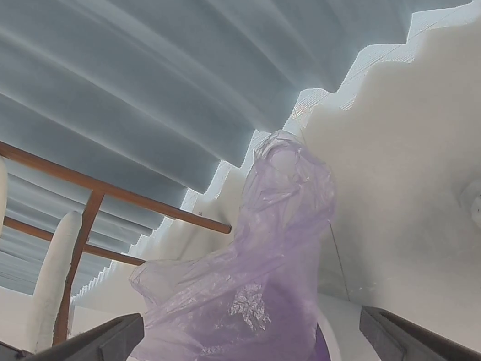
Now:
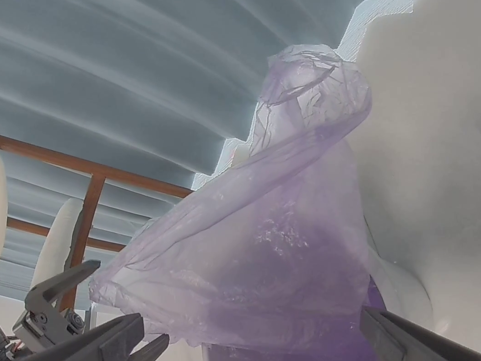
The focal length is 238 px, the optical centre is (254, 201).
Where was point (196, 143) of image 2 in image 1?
[192, 162]
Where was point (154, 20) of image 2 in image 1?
[164, 49]
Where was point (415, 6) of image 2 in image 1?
[416, 57]
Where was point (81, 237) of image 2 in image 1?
[78, 250]
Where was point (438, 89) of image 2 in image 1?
[422, 148]
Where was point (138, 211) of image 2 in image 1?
[129, 218]
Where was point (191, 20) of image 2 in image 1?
[199, 52]
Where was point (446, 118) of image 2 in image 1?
[425, 178]
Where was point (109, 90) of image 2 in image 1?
[113, 104]
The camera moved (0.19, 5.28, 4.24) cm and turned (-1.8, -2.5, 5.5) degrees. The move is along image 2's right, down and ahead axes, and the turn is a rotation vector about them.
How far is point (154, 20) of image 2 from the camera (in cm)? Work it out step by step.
In image 1: (164, 49)
Lens distortion: too large to triangulate
Depth by eye ≈ 39.8 cm
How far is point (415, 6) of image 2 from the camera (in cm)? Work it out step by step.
In image 1: (416, 57)
Lens distortion: too large to triangulate
Depth by eye ≈ 39.4 cm
